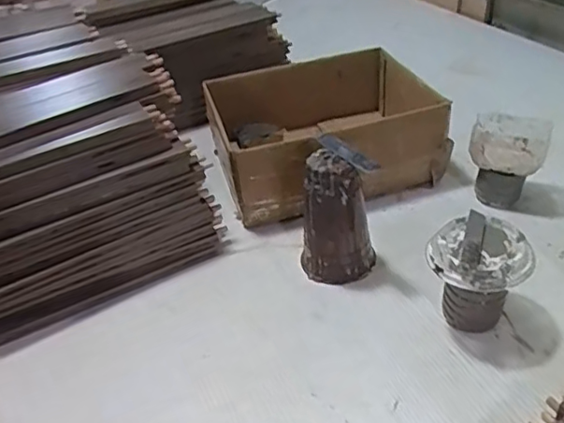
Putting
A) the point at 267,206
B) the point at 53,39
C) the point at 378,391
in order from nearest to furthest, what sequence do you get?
the point at 378,391
the point at 267,206
the point at 53,39

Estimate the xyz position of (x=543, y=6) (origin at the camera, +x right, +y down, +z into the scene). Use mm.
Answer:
(615, -482, 1353)

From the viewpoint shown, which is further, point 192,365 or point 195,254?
point 195,254

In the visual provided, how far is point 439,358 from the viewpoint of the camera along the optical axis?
61.0 cm

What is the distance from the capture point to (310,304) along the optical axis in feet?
2.310

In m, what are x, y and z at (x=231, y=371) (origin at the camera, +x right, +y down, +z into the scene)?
(-0.055, 0.175, 0.628)

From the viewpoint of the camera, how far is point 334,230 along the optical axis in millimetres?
683

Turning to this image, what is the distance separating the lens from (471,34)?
1.210 metres

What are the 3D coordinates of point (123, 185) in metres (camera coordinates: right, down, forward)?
(-0.190, -0.031, 0.693)

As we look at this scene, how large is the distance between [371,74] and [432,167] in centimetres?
23.5

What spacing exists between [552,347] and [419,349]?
14.1cm

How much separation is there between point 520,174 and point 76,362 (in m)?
0.605

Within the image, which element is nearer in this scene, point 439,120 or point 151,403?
point 151,403

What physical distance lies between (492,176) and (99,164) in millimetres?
525

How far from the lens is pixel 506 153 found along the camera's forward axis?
30.59 inches

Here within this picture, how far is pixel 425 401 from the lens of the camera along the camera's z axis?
574mm

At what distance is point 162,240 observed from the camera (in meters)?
0.740

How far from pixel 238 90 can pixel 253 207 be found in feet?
0.774

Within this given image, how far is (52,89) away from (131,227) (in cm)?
20.5

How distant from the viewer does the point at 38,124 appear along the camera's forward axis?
67.0 cm

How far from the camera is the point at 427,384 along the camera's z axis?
23.17 inches

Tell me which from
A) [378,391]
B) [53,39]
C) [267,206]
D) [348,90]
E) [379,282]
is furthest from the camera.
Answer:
[348,90]

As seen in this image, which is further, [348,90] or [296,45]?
[296,45]
